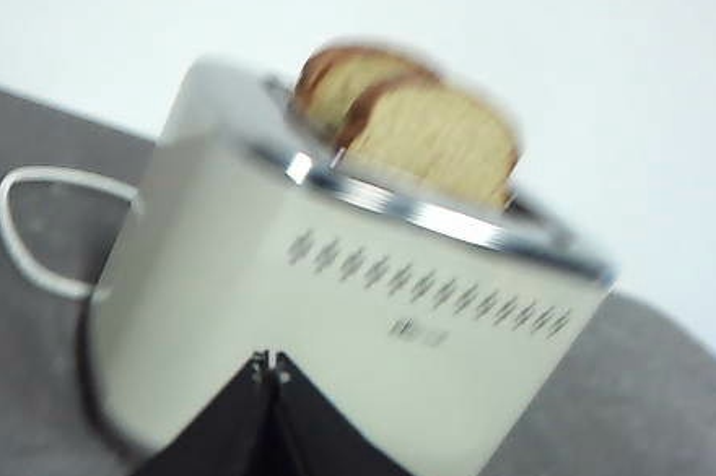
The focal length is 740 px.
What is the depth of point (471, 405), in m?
0.40
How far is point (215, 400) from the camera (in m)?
0.11
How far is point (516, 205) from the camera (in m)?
0.43
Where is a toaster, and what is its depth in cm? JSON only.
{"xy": [428, 309], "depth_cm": 35.5}
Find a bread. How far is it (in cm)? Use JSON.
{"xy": [417, 125], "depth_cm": 40.7}
